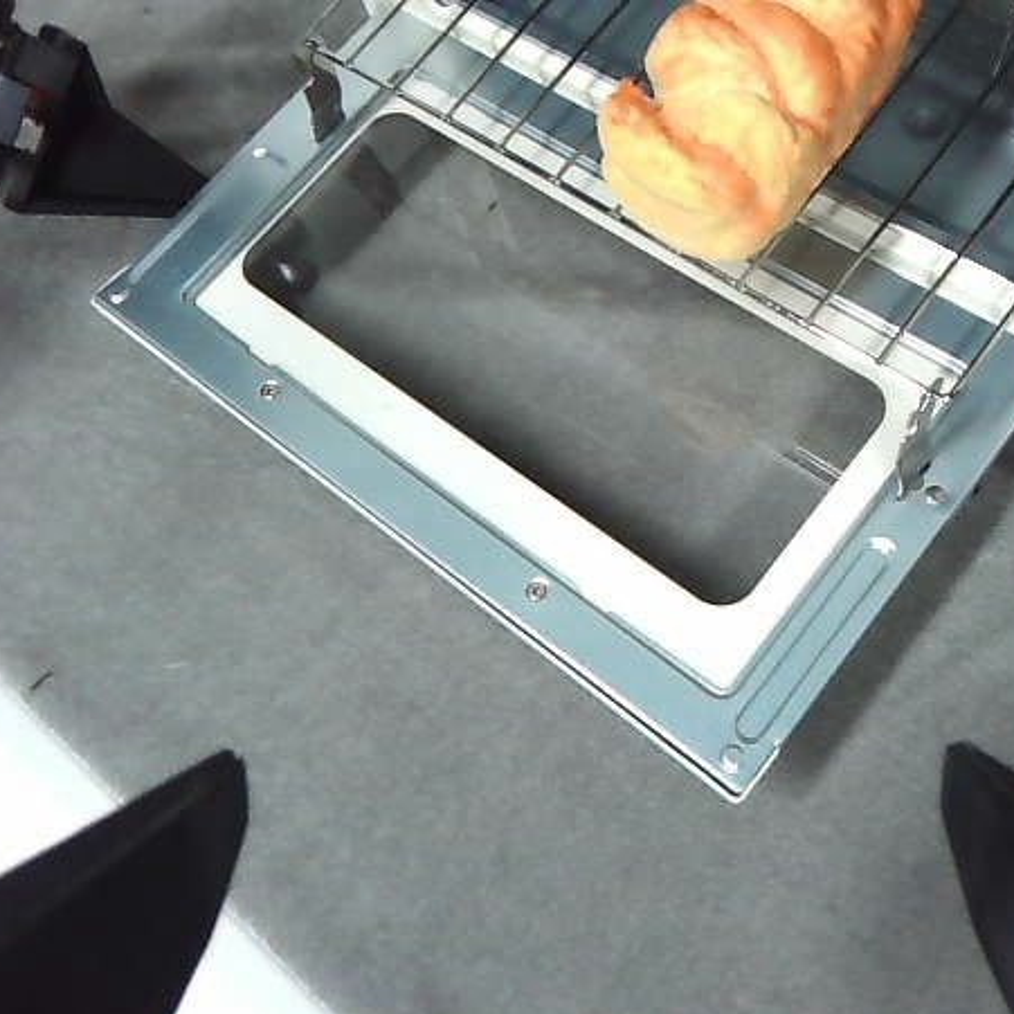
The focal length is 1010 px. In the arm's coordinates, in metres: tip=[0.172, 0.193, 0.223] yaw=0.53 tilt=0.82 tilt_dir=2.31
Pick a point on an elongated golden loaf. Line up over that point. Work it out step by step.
Elongated golden loaf: pixel (756, 102)
Going straight down, the gripper lands at: (735, 910)
Gap right in the picture ≈ 0.025 m
Gap up in the picture ≈ 0.181 m
Picture right, in the arm's axes = (cos(yaw), sin(yaw)) = (cos(0.53), sin(0.53)) = (0.863, 0.506)
Picture up, in the arm's axes = (-sin(yaw), cos(yaw)) = (-0.506, 0.863)
Move = gap right · picture right + gap up · picture up = 0.025 · (0.863, 0.506) + 0.181 · (-0.506, 0.863) = (-0.070, 0.169) m
Goal = tip + move = (0.172, 0.193) + (-0.070, 0.169) = (0.102, 0.362) m
Length of the move = √((-0.070)² + 0.169²) = 0.183 m
Lined up before moving (within 0.02 m)? 0.183 ≥ 0.02, so no
